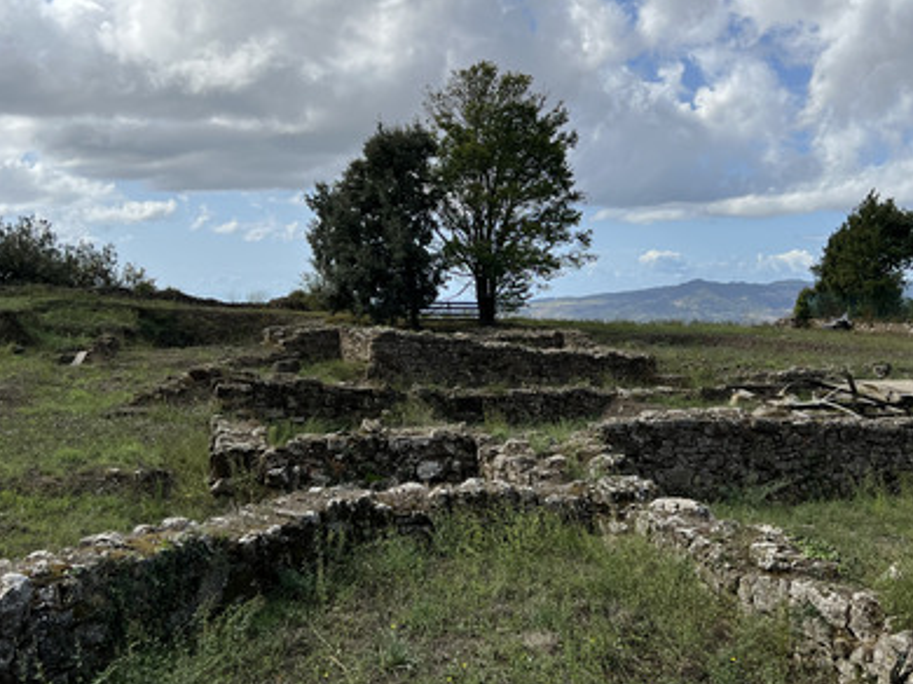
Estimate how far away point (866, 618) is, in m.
4.824
